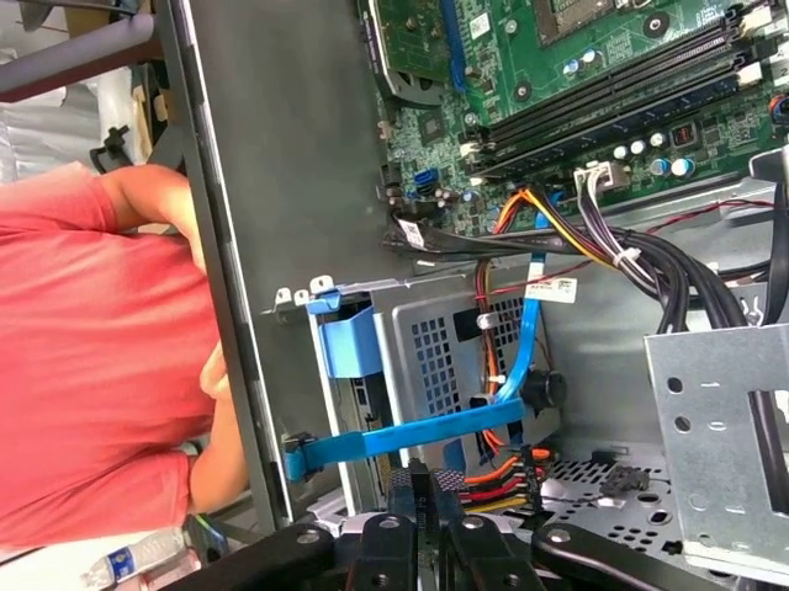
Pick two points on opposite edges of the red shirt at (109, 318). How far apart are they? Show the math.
Real size ≈ 47.2 cm
Edges: (109, 198), (109, 533)
Size in the image = 533 - 198 = 335 px
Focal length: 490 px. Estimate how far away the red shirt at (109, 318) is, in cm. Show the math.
Depth = focal length · real size / size in the image = 490 · 47.2 / 335 = 69.0 cm
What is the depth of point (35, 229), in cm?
65.5
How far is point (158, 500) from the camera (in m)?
0.682
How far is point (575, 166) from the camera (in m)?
0.270
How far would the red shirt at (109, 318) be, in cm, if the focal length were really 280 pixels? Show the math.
Depth = focal length · real size / size in the image = 280 · 47.2 / 335 = 39.5 cm
